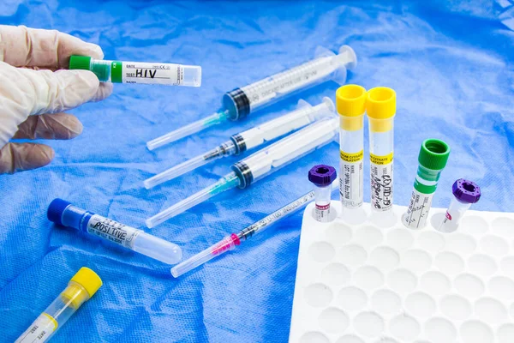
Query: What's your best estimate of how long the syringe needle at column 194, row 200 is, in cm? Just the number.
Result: 6.6
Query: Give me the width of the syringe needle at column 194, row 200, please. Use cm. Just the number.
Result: 0.6
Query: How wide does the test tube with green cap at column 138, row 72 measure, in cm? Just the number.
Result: 1.2
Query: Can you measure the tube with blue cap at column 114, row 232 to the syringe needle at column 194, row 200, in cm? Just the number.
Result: 5.6
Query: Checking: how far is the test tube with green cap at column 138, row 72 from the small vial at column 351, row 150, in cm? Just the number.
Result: 13.6
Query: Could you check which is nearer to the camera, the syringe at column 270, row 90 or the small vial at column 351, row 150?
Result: small vial
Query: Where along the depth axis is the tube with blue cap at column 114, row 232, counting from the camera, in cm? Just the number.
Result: 44.8
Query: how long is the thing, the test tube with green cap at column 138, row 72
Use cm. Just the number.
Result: 7.8
